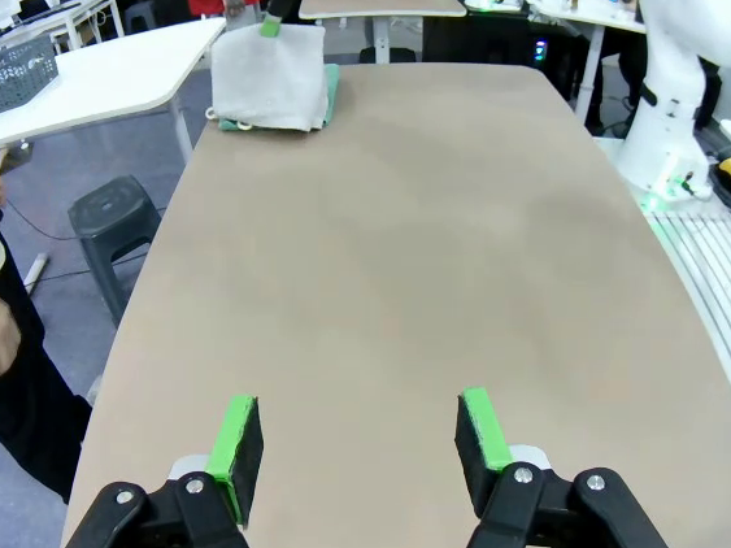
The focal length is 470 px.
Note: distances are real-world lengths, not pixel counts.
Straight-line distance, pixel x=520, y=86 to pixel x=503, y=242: 430 mm.
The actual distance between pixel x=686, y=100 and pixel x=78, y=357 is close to 1885 mm.
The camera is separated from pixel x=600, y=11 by 1555 mm.
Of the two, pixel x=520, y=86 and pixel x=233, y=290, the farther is pixel x=520, y=86.
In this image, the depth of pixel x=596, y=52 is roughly 1680 mm.
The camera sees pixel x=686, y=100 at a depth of 633 mm.
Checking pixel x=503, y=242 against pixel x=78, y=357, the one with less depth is pixel x=503, y=242.
